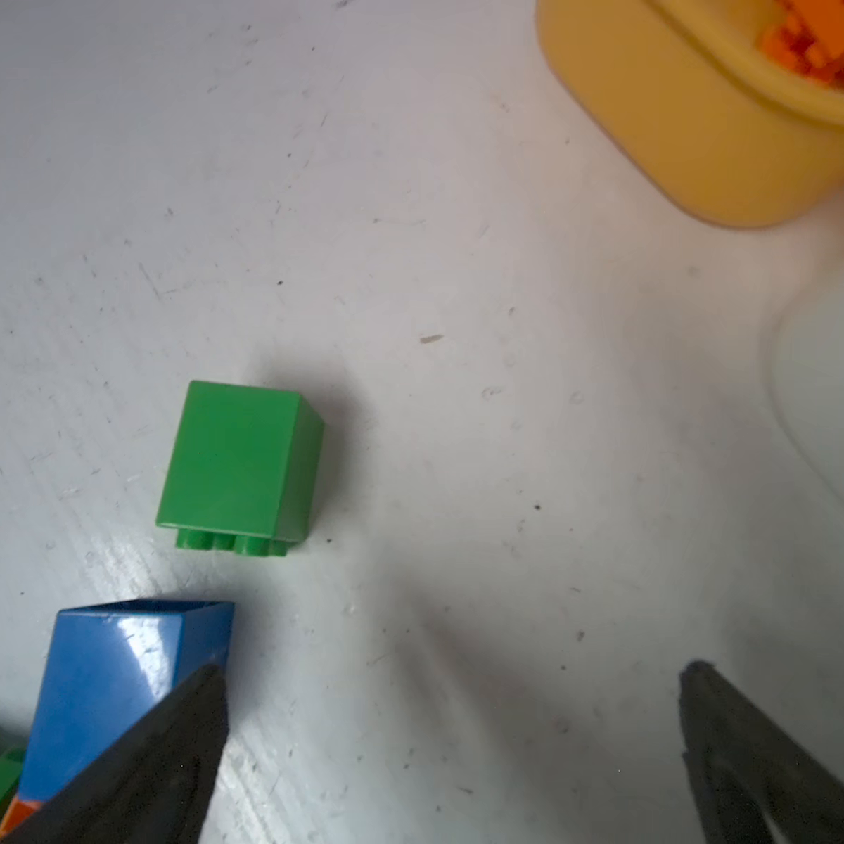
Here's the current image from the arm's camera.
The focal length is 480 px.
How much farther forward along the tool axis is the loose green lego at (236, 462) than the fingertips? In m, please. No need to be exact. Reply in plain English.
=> The axial distance from the jaws to the loose green lego at (236, 462) is 0.05 meters.
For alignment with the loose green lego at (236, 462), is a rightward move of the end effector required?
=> no
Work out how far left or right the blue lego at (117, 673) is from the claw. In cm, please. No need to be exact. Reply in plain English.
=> Lining my fingers up with the blue lego at (117, 673) takes a sideways move of 8 centimeters left.
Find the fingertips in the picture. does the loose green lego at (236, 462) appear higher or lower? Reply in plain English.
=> The loose green lego at (236, 462) is higher in the picture.
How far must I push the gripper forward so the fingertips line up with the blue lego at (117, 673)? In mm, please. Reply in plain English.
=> The blue lego at (117, 673) lies ahead of the gripper tips, along the gripper axis, by 16 millimeters.
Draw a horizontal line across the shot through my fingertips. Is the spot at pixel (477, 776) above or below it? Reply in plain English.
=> In the shot, the spot at pixel (477, 776) is below the fingertips.
